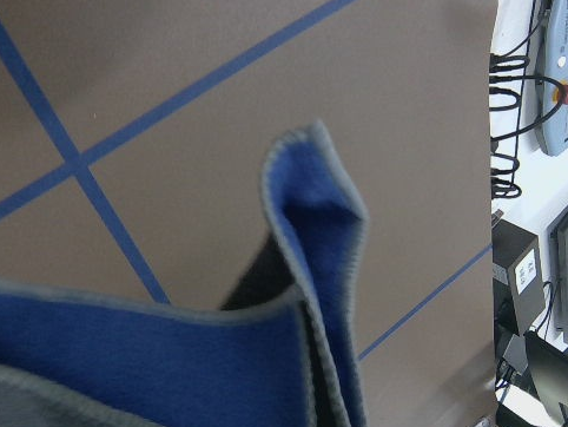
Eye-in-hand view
Distance of the point at (59, 194) from the lens (cm)? Answer in a sentence.
Answer: Its depth is about 34.8 centimetres.
Now find how far the point at (255, 20) is from the point at (458, 179). Use cm. Tell me briefly.
Answer: About 33.5 centimetres apart.
Judge whether the point at (255, 20) lies more than 20 centimetres away from the camera.
Answer: Yes
Identify the one closer to the camera: the point at (363, 333) or the point at (252, 135). Tell me briefly.
Answer: Closer: the point at (252, 135)
Estimate the camera's range to the point at (384, 219). Use cm. Tell me briefly.
Answer: 56.8 centimetres, roughly.
Work out whether the point at (250, 67) or the point at (458, 179) is the more distant one. Tell me briefly.
Answer: The point at (458, 179), I'd say.
Estimate the true distance between the point at (59, 194) and the point at (250, 67). Use cm. Tell me briefly.
Answer: Roughly 15.8 centimetres.
